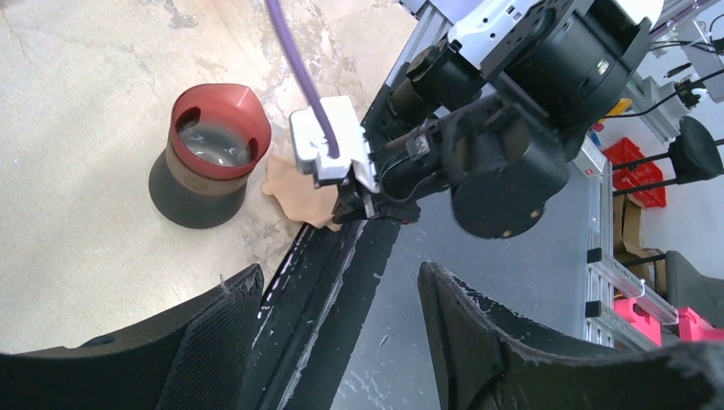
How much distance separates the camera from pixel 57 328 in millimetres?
285

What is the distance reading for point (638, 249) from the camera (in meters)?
2.22

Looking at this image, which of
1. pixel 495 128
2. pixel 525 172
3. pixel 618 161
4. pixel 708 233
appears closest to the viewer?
pixel 525 172

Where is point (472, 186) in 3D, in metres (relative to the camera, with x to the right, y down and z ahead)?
(0.062, -0.013, 0.216)

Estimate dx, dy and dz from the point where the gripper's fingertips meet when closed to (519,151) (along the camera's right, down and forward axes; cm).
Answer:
(9.4, -5.7, 5.9)

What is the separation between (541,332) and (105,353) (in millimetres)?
87

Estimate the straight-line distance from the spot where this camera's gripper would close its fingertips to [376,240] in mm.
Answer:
314

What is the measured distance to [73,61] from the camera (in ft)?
1.16

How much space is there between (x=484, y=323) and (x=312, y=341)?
321 mm

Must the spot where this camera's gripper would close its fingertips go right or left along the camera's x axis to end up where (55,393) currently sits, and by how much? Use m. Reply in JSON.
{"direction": "left", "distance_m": 0.035}

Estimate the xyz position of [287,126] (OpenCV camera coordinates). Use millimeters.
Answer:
(-100, -102, 458)

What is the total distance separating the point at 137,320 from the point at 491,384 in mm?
329

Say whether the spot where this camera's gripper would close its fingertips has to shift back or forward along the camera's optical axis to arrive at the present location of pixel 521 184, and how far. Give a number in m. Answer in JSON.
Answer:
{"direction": "forward", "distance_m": 0.062}

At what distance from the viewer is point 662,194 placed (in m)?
2.49

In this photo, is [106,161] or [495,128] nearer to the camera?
[495,128]

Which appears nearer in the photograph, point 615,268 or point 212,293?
point 212,293

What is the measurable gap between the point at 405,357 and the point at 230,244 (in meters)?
0.23

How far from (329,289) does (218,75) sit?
0.28 m

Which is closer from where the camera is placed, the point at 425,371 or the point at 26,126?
the point at 26,126

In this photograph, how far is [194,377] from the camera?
3.37 inches

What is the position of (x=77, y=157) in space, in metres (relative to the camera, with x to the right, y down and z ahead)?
(-0.263, -0.046, 0.329)

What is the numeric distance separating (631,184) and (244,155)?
277.4 cm

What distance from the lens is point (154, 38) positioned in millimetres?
405

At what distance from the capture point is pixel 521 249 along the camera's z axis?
604 mm

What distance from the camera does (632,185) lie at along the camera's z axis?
2.39 m

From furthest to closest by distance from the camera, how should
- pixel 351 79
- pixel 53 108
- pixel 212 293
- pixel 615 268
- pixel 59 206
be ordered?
pixel 615 268
pixel 351 79
pixel 53 108
pixel 59 206
pixel 212 293

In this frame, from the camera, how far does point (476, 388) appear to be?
0.09 meters
